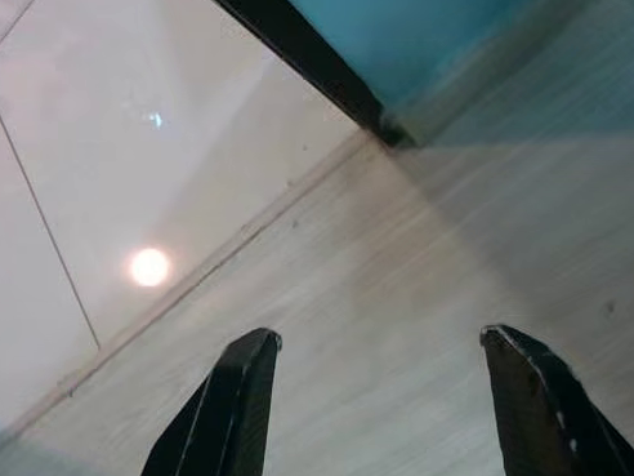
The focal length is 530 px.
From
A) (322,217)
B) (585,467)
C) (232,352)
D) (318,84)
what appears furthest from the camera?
(322,217)

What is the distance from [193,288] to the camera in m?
0.63

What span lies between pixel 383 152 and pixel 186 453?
1.637ft

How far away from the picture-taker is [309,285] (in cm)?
55.6

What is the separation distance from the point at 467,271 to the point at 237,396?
0.43m

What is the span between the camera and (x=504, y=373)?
0.10 metres

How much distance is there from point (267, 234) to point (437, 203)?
7.60 inches

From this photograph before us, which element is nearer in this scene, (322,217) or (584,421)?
(584,421)

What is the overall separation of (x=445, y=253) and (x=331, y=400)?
0.604 feet

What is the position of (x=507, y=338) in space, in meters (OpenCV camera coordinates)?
(0.036, 0.019, 0.096)

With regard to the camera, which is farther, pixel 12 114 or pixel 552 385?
pixel 12 114

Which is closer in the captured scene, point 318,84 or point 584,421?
point 584,421

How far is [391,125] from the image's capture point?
536 millimetres

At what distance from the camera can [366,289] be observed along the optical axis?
0.53 metres

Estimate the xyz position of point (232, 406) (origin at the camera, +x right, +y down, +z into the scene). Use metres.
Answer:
(-0.013, 0.025, 0.078)

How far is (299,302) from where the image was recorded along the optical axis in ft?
1.83

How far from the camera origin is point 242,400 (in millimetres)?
79

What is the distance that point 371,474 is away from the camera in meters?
0.48

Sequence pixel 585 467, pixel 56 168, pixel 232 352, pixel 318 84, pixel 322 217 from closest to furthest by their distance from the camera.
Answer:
pixel 585 467 → pixel 232 352 → pixel 318 84 → pixel 322 217 → pixel 56 168

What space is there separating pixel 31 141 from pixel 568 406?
2.776 ft

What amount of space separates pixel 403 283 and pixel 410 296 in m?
0.01

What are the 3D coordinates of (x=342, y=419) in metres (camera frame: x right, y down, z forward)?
(0.025, 0.179, 0.508)

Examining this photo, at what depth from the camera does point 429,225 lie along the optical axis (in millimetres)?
509
